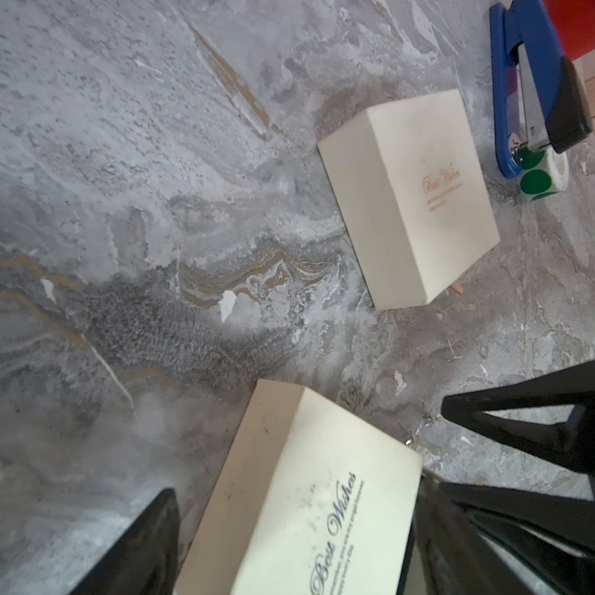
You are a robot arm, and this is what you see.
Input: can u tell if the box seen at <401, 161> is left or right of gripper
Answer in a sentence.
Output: Relative to the end effector, the box seen at <401, 161> falls on the right.
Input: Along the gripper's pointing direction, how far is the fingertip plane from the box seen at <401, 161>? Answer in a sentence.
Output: Looking down the gripper's axis, the fingertips are behind the box seen at <401, 161> by 11.2 cm.
